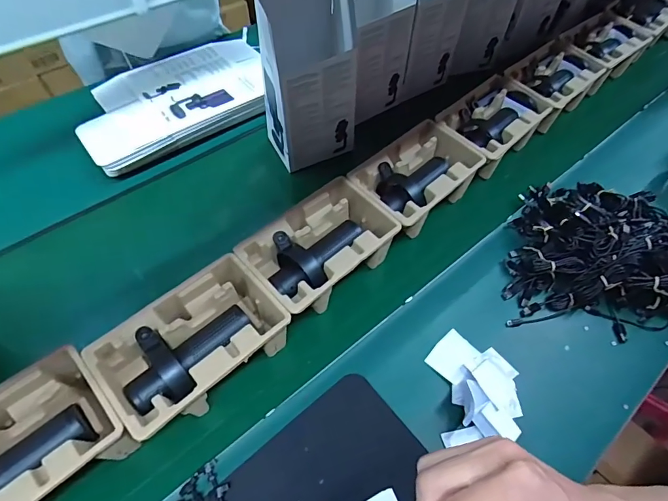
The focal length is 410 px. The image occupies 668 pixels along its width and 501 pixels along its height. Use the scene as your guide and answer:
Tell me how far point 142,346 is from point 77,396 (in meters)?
0.094

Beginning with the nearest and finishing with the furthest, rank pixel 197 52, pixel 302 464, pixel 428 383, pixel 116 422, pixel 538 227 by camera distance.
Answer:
1. pixel 116 422
2. pixel 302 464
3. pixel 428 383
4. pixel 538 227
5. pixel 197 52

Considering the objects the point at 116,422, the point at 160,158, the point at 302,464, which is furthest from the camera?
the point at 160,158

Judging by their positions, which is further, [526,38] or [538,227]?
[526,38]

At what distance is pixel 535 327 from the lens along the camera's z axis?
661 mm

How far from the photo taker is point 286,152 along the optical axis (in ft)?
2.623

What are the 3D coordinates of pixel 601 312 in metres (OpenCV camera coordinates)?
(0.455, 0.105, 0.673)

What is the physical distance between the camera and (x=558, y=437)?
1.972ft

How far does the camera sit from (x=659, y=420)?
3.801ft

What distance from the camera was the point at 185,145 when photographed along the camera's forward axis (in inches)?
33.43

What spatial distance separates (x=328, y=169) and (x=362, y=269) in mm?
299

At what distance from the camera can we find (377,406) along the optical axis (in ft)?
1.975

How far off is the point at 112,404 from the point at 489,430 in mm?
473

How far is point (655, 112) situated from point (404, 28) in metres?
0.677

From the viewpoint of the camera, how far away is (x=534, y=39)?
42.64 inches

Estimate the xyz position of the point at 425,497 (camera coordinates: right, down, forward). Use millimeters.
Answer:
(49, 132, 218)

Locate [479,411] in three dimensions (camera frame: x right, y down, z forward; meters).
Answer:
(0.199, 0.220, 0.552)

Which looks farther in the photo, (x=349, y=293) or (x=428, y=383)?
(x=349, y=293)

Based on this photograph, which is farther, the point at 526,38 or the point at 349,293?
the point at 526,38

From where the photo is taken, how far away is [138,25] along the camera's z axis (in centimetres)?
91.4

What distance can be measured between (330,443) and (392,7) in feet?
2.673

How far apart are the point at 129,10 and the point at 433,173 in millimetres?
643

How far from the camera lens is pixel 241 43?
103.5 centimetres
